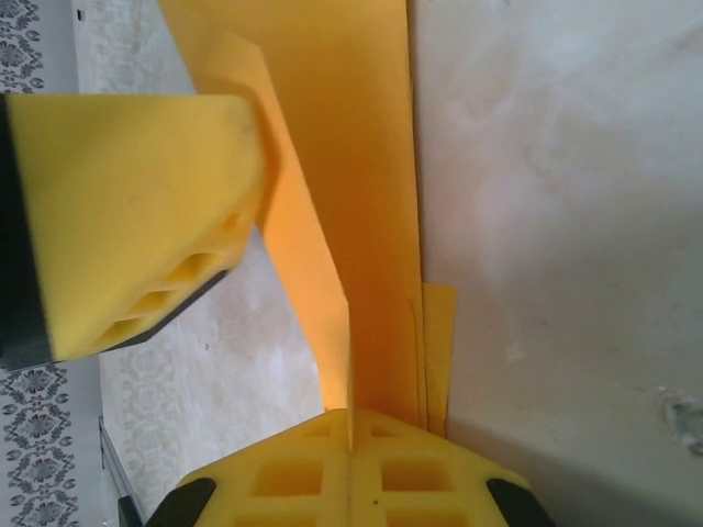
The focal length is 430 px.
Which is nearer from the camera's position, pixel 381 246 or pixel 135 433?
pixel 381 246

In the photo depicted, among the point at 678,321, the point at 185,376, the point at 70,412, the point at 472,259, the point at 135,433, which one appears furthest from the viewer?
the point at 70,412

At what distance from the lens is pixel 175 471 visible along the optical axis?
254 millimetres

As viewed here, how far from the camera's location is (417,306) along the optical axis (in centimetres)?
8.3

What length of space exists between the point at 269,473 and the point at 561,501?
45mm

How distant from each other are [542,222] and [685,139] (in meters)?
0.02

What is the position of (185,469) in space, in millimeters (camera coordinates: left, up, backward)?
(92, -111, -236)

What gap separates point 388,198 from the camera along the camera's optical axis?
0.08 metres

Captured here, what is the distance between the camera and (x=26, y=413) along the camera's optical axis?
536 millimetres

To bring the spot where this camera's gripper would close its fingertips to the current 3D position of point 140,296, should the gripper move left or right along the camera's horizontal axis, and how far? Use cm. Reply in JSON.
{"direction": "left", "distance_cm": 4.1}

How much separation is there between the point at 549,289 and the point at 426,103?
4.1 cm

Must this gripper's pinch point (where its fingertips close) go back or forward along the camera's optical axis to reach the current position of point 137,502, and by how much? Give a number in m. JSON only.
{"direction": "forward", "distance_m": 0.275}

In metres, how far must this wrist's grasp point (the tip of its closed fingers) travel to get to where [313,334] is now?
0.03

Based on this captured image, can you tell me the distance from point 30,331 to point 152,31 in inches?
8.23

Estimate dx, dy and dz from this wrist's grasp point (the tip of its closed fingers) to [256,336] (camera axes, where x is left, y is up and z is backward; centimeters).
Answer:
(3.3, 1.2, -5.5)

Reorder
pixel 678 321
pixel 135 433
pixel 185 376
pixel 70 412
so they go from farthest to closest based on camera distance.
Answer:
pixel 70 412, pixel 135 433, pixel 185 376, pixel 678 321

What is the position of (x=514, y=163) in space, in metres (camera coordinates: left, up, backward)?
(-0.025, 0.016, -0.067)

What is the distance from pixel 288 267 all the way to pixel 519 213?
0.192 ft

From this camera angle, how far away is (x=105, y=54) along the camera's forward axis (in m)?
0.35

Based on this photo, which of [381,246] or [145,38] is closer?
[381,246]

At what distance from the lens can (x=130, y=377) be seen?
14.04 inches

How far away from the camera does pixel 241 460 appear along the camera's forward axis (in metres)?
0.07

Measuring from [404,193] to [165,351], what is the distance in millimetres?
217

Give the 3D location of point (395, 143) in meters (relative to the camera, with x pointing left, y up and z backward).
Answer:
(-0.008, 0.024, -0.082)

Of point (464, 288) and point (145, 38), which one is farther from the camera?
point (145, 38)

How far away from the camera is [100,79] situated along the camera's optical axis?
0.38m

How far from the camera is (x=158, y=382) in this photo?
0.896 feet
